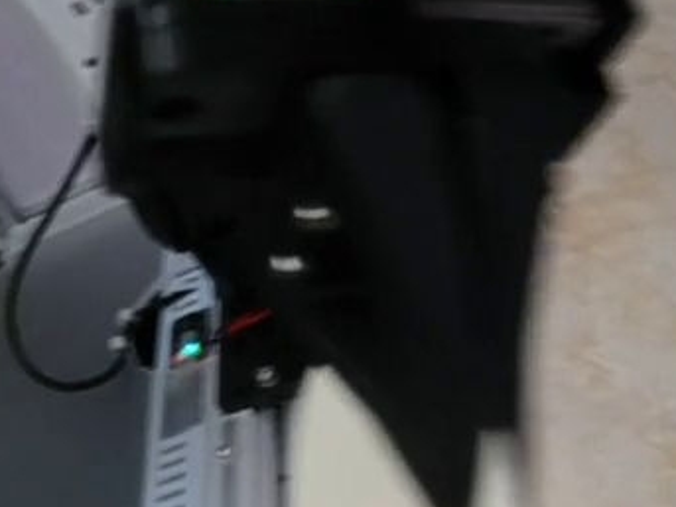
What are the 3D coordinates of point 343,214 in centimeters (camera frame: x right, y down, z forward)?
(0.1, -0.7, 16.7)

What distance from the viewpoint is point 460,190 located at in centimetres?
16.3

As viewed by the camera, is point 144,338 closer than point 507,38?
No

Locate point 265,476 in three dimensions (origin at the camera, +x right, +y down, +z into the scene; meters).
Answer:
(-0.038, 0.115, 0.514)

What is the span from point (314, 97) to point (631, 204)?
40.9 centimetres

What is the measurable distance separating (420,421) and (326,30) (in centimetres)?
6.8

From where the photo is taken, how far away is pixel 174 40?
0.15m

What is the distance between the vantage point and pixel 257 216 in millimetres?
194

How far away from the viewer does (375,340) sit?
0.19 metres

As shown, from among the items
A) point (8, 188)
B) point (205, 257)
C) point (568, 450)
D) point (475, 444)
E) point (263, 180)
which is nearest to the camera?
point (475, 444)

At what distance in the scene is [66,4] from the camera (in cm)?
47.3

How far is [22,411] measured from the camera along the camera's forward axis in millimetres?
647

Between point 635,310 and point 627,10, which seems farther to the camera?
point 635,310

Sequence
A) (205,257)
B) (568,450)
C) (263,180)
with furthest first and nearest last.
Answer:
(205,257) > (568,450) > (263,180)

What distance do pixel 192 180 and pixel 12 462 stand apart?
47.8 centimetres

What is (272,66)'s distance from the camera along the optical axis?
15.5 centimetres

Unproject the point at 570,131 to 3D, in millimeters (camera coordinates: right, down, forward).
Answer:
(40, -21, 170)

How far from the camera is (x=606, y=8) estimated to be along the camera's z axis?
0.18 m

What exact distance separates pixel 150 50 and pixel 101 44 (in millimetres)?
348

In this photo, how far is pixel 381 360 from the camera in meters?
0.19

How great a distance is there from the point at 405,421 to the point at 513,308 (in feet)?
0.10

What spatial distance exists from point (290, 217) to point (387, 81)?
38mm

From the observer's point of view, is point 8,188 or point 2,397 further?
point 8,188
